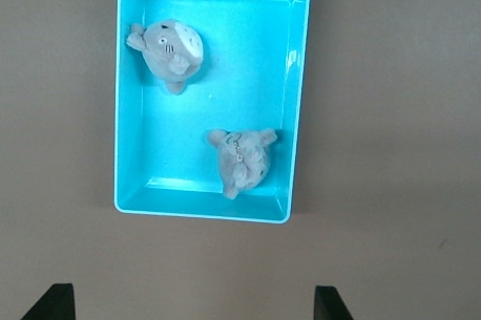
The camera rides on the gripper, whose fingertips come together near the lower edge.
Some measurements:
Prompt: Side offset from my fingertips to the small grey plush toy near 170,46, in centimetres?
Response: Something like 5.6 centimetres left.

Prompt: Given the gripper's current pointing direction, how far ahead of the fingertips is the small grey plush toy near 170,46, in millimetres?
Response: Approximately 394 millimetres.

